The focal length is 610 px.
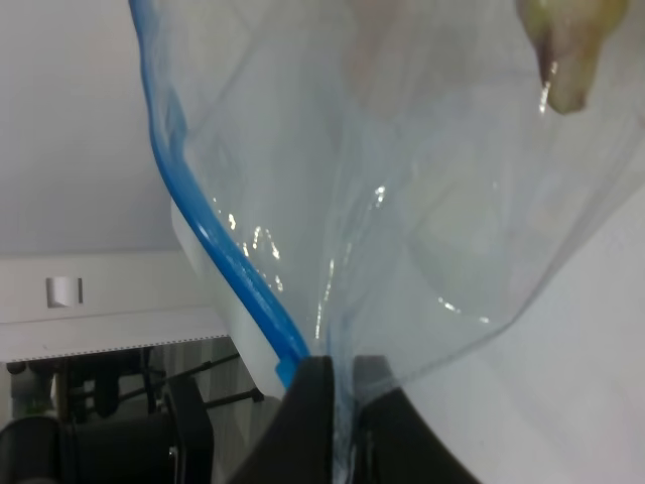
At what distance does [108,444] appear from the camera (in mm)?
87

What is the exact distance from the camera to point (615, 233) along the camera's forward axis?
20.7cm

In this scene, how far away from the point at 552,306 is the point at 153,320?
0.828 meters

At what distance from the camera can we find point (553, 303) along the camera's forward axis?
0.235m

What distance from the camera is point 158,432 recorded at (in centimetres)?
9.4

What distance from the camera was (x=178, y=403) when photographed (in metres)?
0.104

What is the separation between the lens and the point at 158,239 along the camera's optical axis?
91.0cm

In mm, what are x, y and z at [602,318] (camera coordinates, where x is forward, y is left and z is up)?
(212, -97, -25)

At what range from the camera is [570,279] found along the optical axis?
0.227 metres

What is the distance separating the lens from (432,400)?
0.313 m

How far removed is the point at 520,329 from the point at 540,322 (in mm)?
13

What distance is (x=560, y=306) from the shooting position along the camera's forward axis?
23.1 cm

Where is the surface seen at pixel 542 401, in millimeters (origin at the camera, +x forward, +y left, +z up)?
(97, -35, -25)

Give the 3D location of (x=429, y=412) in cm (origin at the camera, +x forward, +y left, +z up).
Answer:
(31.6, -5.7, -8.6)
